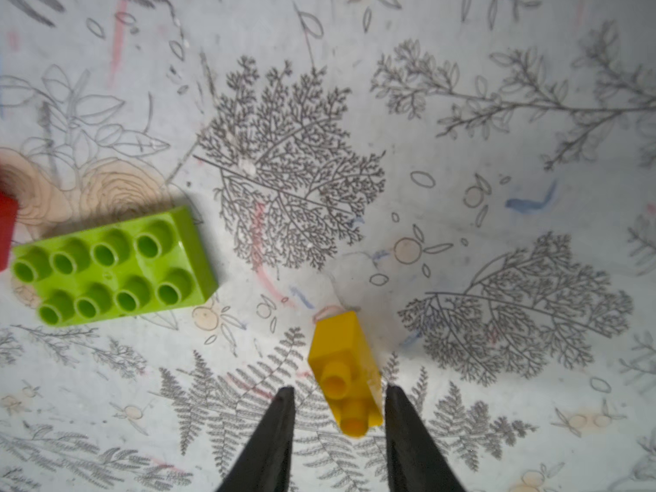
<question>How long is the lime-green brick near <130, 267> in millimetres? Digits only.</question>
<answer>65</answer>
